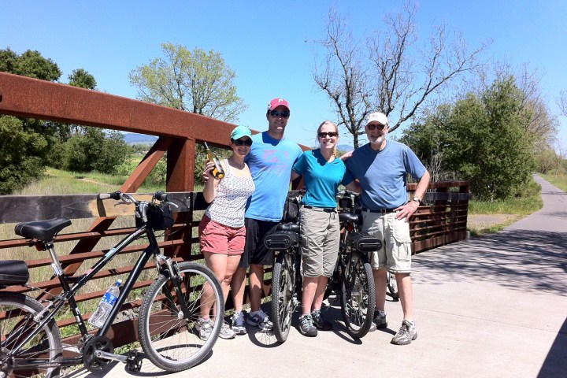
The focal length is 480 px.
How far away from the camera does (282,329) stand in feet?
13.0

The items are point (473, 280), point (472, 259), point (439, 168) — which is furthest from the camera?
point (439, 168)

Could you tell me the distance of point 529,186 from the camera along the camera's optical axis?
125ft

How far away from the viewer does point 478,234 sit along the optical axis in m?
13.0

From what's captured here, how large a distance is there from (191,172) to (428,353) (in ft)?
8.20

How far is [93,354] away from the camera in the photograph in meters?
2.95

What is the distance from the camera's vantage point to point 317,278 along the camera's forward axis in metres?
4.19

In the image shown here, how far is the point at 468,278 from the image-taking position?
684 cm

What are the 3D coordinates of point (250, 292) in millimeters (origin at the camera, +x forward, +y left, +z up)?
(4344, 304, -940)

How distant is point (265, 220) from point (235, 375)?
1.34m

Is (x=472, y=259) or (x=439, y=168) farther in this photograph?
(x=439, y=168)

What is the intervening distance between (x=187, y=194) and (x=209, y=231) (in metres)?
0.48

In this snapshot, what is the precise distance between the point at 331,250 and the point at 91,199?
2043mm

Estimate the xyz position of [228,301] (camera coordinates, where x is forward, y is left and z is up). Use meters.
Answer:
(4.67, 0.53, -1.10)

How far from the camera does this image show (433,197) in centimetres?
924

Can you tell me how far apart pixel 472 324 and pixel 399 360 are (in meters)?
1.39

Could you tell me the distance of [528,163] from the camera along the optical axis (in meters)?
29.2

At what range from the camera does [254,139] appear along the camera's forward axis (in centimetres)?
419

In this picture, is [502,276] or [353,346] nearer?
[353,346]

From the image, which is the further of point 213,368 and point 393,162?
point 393,162

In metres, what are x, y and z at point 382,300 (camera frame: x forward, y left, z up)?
(4.48, -0.92, -1.04)

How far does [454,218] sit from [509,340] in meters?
6.91

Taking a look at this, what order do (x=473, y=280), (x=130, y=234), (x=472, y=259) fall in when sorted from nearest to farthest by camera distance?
(x=130, y=234), (x=473, y=280), (x=472, y=259)
